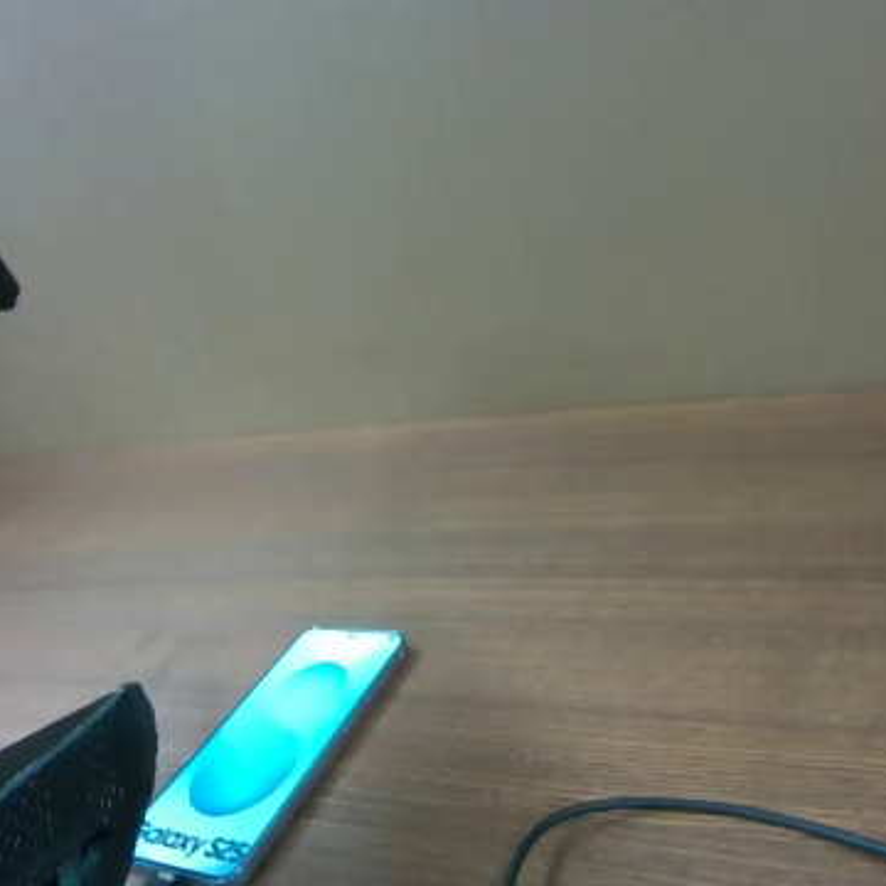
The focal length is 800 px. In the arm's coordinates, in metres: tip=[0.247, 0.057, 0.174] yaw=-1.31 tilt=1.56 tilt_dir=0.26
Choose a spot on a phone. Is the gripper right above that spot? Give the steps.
Phone: pixel (235, 796)
Spot straight below the gripper: below the picture
Error right in the picture: about -0.170 m
Error up in the picture: about 0.172 m
Picture right, in the arm's axes = (cos(yaw), sin(yaw)) = (cos(-1.31), sin(-1.31)) = (0.258, -0.966)
Picture up, in the arm's axes = (-sin(yaw), cos(yaw)) = (0.966, 0.258)
Move = error right * picture right + error up * picture up = -0.170 * (0.258, -0.966) + 0.172 * (0.966, 0.258) = (0.122, 0.209) m
New position = tip + move = (0.247, 0.057) + (0.122, 0.209) = (0.369, 0.266) m
Distance to move = sqrt(0.122^2 + 0.209^2) = 0.242 m
Lined up (within 0.02 m)? 0.242 >= 0.02, so no
